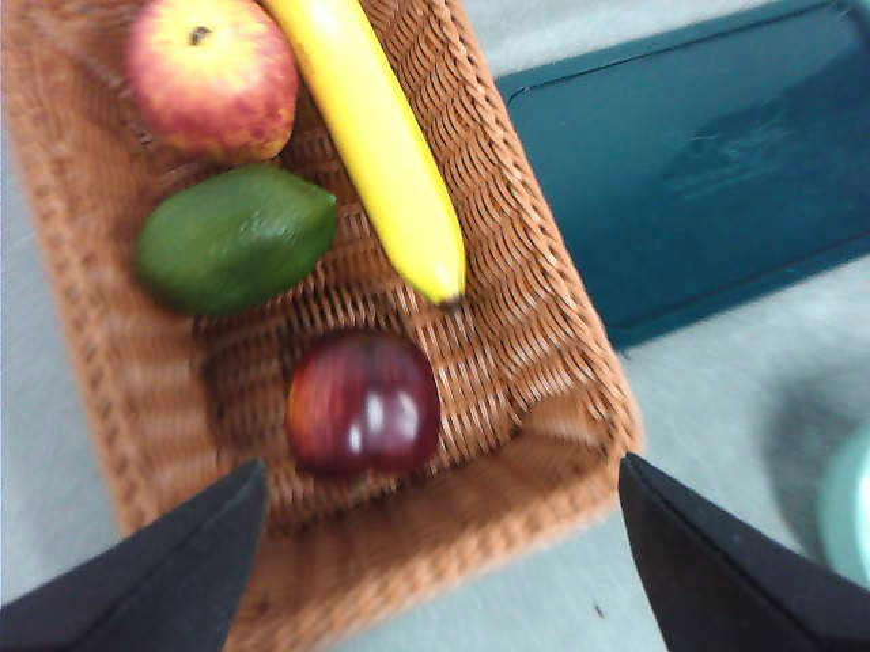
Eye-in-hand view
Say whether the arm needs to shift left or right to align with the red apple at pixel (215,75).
left
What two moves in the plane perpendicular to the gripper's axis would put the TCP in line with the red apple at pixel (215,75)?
9.1 cm left / 7.8 cm up
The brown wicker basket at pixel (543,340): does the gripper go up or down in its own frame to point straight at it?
down
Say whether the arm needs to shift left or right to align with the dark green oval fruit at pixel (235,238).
left
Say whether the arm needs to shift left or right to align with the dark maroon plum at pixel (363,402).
left
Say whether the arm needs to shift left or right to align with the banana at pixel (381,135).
left
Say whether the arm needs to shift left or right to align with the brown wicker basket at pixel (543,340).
right
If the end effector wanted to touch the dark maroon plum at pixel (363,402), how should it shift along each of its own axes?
3.2 cm left / 3.9 cm down / 10.7 cm forward
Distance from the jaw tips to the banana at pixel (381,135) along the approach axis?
roughly 17.8 cm
